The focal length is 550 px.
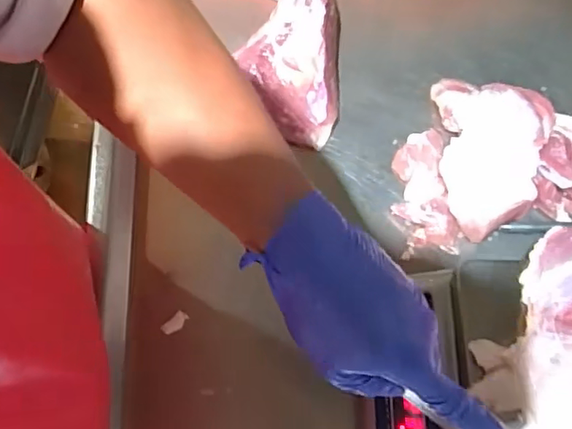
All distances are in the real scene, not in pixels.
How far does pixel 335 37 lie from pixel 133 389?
46.3 centimetres

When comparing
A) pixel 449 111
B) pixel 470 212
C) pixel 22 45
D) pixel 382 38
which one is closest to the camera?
pixel 22 45

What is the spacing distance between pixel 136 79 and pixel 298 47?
12.89 inches

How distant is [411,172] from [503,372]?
24.8cm

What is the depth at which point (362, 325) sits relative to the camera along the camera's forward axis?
30.2cm

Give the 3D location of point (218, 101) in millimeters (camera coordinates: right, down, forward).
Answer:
(-37, -62, 301)

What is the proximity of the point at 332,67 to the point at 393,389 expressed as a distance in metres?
0.397

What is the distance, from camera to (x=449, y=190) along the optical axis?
57.1cm

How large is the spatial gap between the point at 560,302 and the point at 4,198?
381 millimetres

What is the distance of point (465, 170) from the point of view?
1.897 ft

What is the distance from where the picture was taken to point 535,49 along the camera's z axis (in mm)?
663

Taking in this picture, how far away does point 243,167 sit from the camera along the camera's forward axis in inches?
11.50

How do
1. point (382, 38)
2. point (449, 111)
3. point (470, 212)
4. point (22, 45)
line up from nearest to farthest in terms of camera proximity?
point (22, 45) < point (470, 212) < point (449, 111) < point (382, 38)

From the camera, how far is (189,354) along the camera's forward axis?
628 mm

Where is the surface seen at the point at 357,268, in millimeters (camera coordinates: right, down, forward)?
(40, 30, 305)

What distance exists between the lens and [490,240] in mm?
573

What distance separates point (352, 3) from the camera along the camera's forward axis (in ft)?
2.270

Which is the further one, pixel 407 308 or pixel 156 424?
pixel 156 424

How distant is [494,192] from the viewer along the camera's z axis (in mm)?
559

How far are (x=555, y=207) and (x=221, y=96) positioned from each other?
0.427 meters

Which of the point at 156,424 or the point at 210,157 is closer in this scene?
the point at 210,157

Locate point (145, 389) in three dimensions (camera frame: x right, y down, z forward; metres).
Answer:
(-0.155, 0.193, 0.611)
